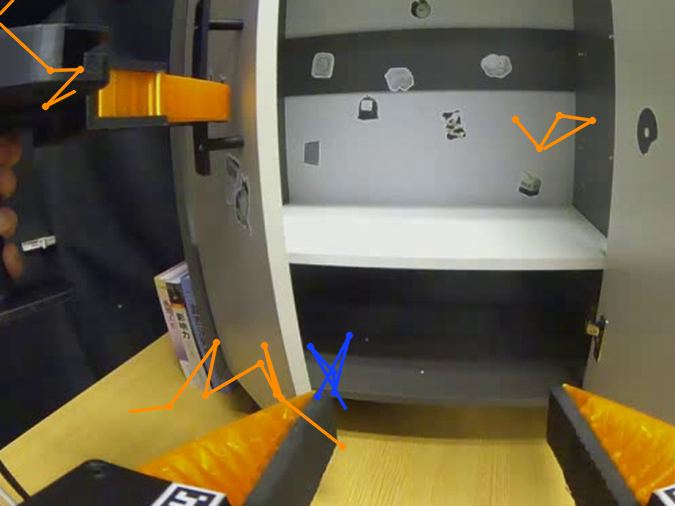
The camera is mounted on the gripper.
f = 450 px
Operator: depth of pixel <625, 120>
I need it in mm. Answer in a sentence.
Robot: In this image, the depth of pixel <625, 120> is roughly 324 mm.
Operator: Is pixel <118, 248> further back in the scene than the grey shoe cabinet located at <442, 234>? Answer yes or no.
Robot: Yes.
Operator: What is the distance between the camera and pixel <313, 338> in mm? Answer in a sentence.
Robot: From the lens, pixel <313, 338> is about 704 mm away.
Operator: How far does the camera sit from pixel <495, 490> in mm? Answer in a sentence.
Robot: Along the camera's viewing axis, pixel <495, 490> is 455 mm out.
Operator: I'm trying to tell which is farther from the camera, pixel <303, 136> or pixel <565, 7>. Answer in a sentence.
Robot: Of the two, pixel <303, 136> and pixel <565, 7>, the farther is pixel <303, 136>.
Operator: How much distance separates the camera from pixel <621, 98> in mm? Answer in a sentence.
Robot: Pixel <621, 98> has a depth from the camera of 325 mm.
